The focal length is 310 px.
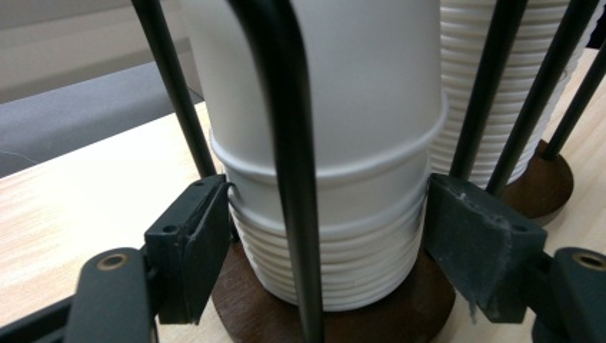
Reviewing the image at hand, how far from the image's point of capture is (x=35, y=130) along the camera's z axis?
127.8 centimetres

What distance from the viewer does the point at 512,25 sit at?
0.239 feet

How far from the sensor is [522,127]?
113mm

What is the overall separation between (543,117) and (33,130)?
5.515 feet

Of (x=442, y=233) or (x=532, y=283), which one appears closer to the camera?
(x=532, y=283)

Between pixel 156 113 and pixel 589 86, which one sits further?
pixel 156 113

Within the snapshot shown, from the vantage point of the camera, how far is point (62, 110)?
1407 mm

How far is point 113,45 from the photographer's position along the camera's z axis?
1005 millimetres

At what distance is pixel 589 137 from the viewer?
200mm

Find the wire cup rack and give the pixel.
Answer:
[286,143]

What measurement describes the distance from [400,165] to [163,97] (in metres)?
1.574

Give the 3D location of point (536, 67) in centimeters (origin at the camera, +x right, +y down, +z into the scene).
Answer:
(8.6, -3.8, 11.2)

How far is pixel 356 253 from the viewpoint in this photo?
7.8 cm

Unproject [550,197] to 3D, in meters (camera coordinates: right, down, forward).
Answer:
(0.121, 0.013, 0.148)

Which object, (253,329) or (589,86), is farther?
(589,86)

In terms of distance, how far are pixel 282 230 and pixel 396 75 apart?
4.3 centimetres

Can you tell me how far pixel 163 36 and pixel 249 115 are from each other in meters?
0.041

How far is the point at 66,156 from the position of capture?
0.726 feet
